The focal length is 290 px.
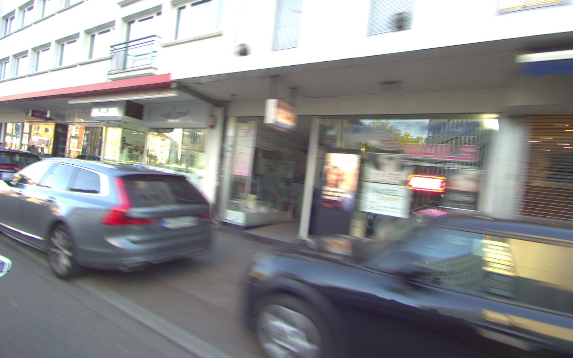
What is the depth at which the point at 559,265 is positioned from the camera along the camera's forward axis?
1656 mm

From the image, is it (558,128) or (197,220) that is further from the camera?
(558,128)

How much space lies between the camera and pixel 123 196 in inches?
138

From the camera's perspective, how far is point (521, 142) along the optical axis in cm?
473

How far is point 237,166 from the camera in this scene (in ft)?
26.5

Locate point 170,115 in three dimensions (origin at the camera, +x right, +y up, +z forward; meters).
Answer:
(-3.70, 2.15, 9.27)

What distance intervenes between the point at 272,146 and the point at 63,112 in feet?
36.0

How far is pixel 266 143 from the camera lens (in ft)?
30.6

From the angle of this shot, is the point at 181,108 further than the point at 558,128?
Yes

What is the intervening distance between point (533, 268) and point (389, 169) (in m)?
3.89

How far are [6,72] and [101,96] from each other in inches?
564

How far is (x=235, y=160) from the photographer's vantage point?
26.6 feet

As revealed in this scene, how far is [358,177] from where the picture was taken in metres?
6.25

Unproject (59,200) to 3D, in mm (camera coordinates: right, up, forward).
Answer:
(-2939, -171, 3791)

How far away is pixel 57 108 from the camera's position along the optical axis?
13.1 meters

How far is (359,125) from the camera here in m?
6.25

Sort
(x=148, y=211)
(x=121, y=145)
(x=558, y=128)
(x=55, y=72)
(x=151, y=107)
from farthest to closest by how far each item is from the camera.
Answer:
(x=55, y=72)
(x=121, y=145)
(x=151, y=107)
(x=558, y=128)
(x=148, y=211)

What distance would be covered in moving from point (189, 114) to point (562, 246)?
8.82 m

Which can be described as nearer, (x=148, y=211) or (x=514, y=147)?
(x=148, y=211)

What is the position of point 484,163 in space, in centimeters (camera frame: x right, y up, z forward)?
(703, 83, 1054)

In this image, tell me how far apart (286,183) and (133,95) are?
20.8ft

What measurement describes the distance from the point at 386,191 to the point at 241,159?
3.91m

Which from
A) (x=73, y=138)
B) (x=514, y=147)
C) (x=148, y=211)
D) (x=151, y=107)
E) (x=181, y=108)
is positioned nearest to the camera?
(x=148, y=211)
